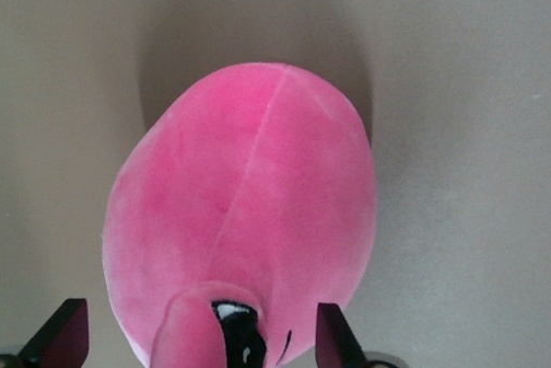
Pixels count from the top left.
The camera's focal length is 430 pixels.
Operator: Could you tell me the side and height adjustment to line the gripper up with the pink toy at [248, 199]?
(A) right by 18 mm and down by 50 mm
(B) right by 18 mm and up by 50 mm
Robot: B
Operator: Along the approach vector, what's the offset from the TCP to the pink toy at [248, 199]?
Robot: 11 mm.
